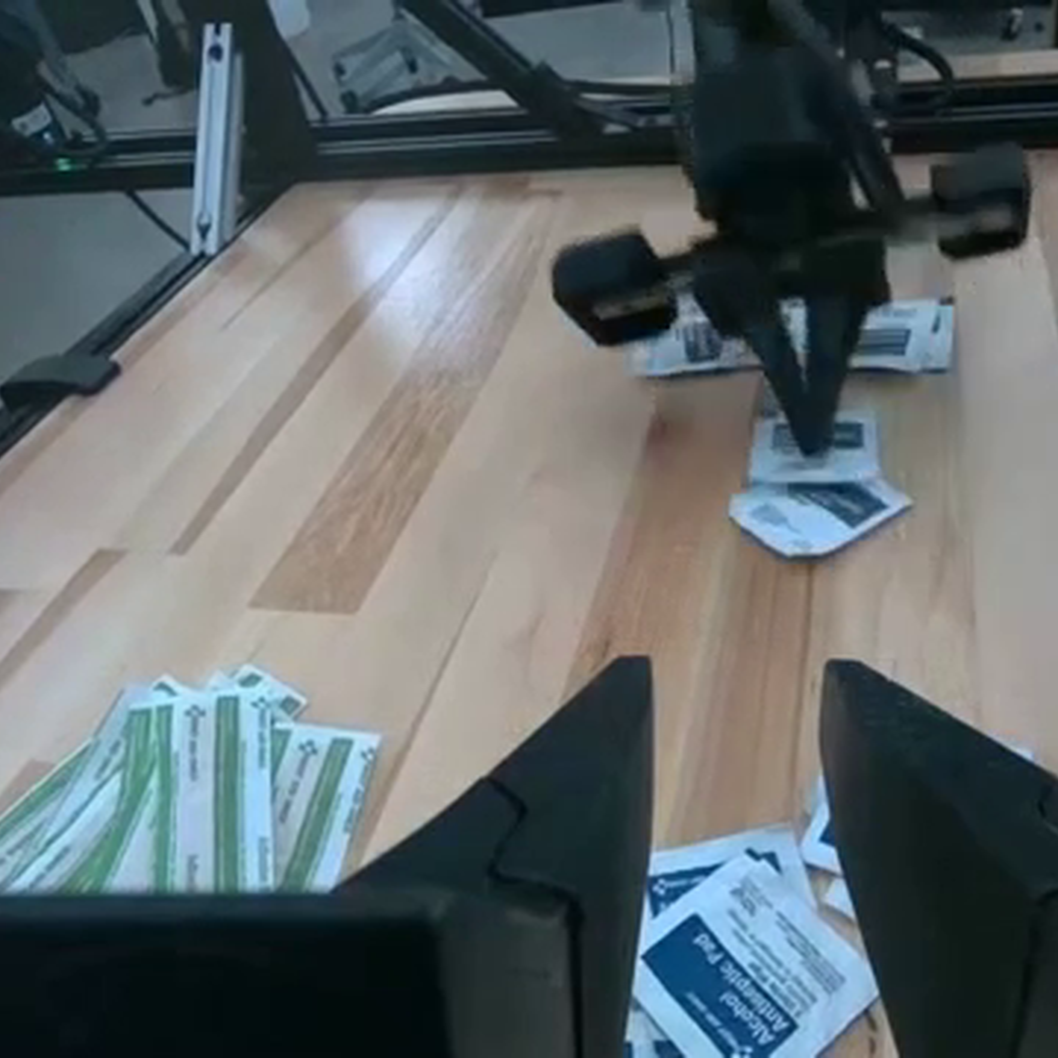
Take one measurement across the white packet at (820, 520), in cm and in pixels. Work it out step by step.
Real size ≈ 5.5 cm
Edges: (739, 523), (889, 518)
Apparent size = √((889 - 739)² + (523 - 518)²) = 150 px
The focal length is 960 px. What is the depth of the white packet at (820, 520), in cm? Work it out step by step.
Distance from the camera = focal length · real size / apparent size = 960 · 5.5 / 150 = 35.2 cm
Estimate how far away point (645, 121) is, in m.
0.628
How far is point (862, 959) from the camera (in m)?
0.235
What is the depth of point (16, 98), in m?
0.709
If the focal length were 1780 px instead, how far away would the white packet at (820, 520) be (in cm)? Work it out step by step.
Distance from the camera = focal length · real size / apparent size = 1780 · 5.5 / 150 = 65.3 cm
